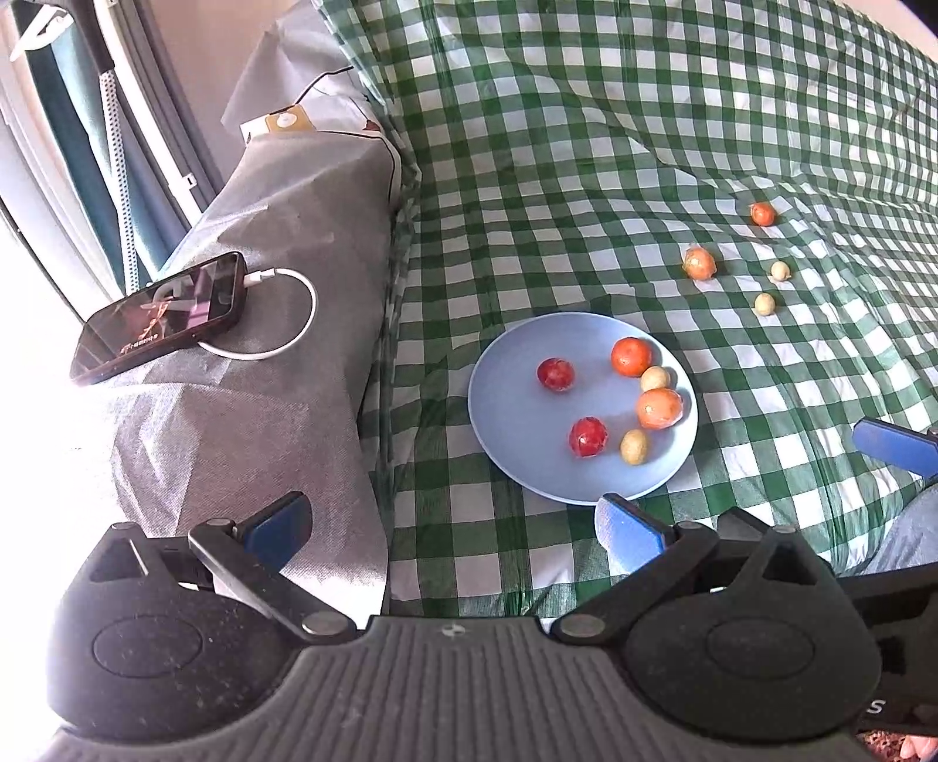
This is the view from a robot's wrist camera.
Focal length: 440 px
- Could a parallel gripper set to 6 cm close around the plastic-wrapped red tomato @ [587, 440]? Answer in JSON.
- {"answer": true}
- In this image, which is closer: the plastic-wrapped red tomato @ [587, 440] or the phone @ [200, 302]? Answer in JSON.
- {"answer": "phone"}
